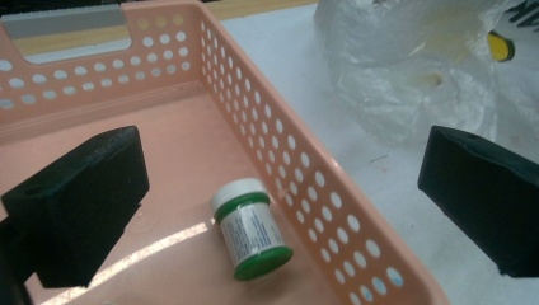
I'm about to grab the small green-capped jar. How wide is it?
[A] 3.5 cm
[B] 8.4 cm
[C] 2.2 cm
[D] 5.4 cm
A
What's the depth to the white table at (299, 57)?
[A] 34.9 cm
[B] 62.0 cm
A
What distance is the pink perforated basket from the camera at?
[A] 11.9 cm
[B] 34.2 cm
[C] 16.9 cm
[D] 24.0 cm
C
